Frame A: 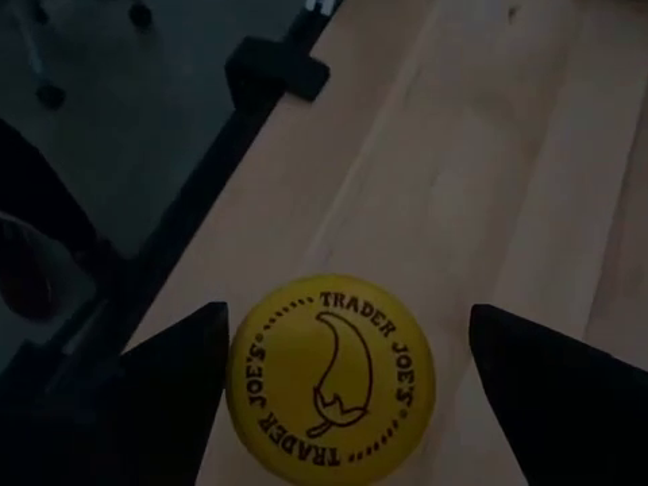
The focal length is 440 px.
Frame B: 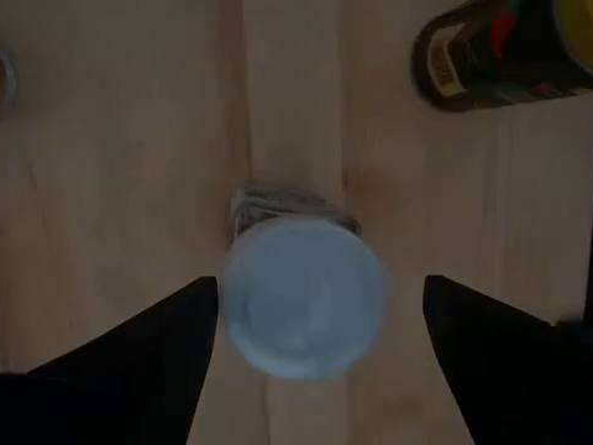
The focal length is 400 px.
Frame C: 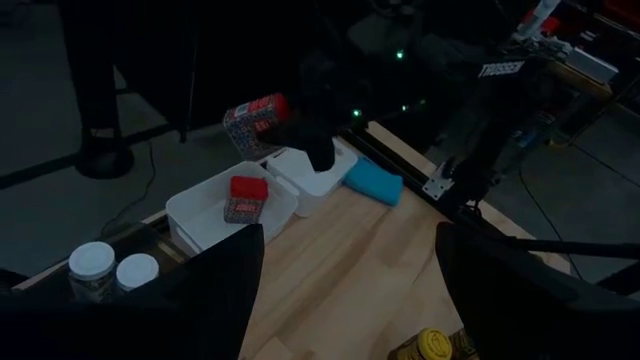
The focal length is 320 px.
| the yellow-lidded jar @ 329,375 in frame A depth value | 8.8 cm. |
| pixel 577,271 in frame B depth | 24.8 cm. |
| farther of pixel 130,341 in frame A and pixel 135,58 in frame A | Pixel 135,58 in frame A. |
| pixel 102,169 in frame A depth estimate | 116.7 cm. |
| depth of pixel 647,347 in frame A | 20.8 cm. |
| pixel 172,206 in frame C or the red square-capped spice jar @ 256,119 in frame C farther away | Pixel 172,206 in frame C. |
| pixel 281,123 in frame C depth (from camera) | 42.3 cm. |
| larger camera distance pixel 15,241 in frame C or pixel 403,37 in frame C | Pixel 15,241 in frame C. |
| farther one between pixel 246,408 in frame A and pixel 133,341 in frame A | Pixel 133,341 in frame A. |
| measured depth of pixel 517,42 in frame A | 28.4 cm. |
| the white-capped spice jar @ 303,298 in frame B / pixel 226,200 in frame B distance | 11.0 cm. |
